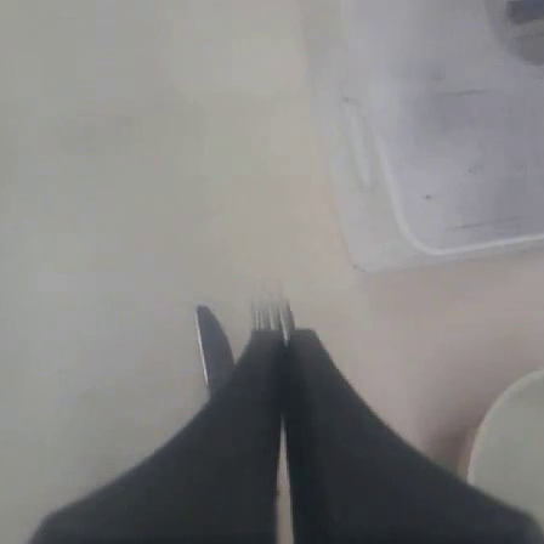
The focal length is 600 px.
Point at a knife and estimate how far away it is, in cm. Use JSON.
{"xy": [213, 340], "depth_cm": 32.6}
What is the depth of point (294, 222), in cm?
35.9
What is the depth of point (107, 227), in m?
0.33
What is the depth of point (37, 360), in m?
0.30
